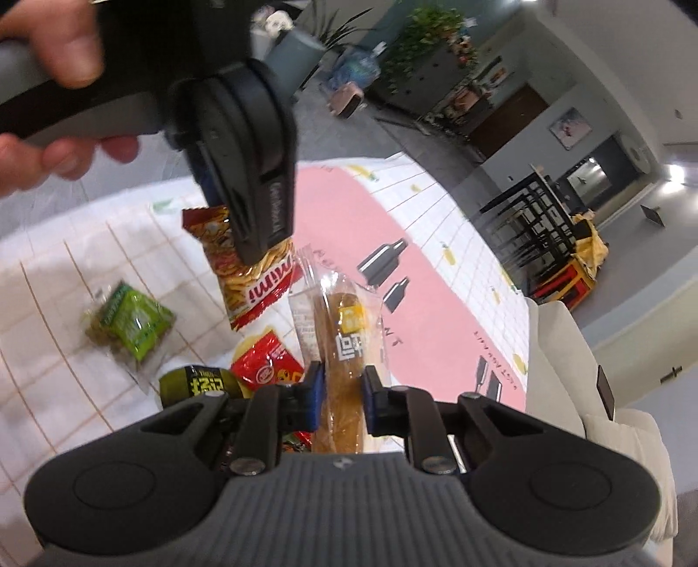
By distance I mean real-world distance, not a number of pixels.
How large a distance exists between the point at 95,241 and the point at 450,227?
30.07 inches

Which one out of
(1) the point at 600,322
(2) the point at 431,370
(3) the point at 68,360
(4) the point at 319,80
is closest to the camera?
(3) the point at 68,360

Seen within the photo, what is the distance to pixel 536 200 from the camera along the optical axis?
2927mm

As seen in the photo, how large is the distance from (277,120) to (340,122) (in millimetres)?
2083

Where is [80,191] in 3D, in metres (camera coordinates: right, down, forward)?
(-0.687, -0.268, 0.609)

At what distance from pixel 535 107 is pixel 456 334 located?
564.7 cm

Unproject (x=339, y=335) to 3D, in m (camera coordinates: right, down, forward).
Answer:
(-0.002, 0.017, 0.133)

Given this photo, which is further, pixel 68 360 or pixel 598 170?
pixel 598 170

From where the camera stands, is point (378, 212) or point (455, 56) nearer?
point (378, 212)

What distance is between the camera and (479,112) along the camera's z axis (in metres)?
4.589

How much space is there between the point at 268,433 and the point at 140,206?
313 mm

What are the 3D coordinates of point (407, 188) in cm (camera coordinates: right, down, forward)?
(15.0, -25.8, 75.7)

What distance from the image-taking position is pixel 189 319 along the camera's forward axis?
0.858 ft

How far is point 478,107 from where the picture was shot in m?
4.490

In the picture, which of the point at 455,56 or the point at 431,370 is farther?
the point at 455,56

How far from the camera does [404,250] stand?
1.865ft

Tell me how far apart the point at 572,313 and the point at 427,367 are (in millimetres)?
2602

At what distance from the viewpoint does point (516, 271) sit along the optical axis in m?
2.788

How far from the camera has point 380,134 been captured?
2255 mm

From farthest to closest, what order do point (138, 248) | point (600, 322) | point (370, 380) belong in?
point (600, 322) → point (138, 248) → point (370, 380)

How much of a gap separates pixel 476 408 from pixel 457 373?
42.2cm

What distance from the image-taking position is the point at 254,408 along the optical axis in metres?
0.080

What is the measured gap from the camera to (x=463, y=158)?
4096 millimetres
